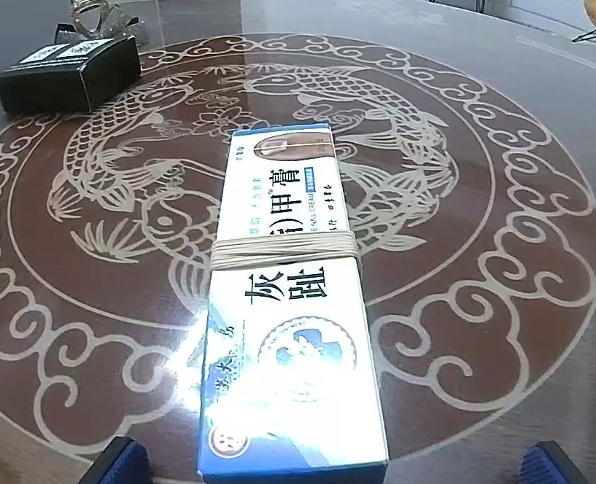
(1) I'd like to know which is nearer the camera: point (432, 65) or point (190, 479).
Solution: point (190, 479)
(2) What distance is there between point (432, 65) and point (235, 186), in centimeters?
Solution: 21 cm
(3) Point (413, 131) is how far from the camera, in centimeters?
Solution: 23 cm
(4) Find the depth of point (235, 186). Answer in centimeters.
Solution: 16 cm
